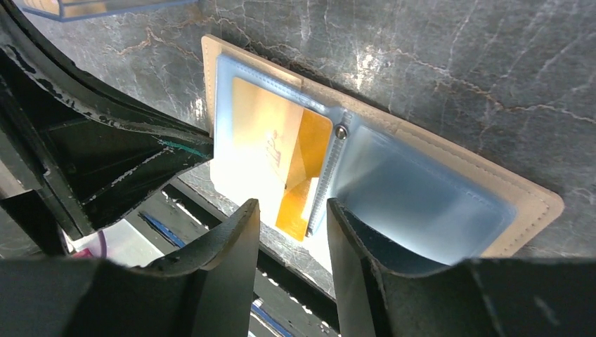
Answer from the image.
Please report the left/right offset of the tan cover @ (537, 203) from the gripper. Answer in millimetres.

Right by 81 mm

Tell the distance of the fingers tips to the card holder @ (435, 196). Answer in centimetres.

6.4 cm

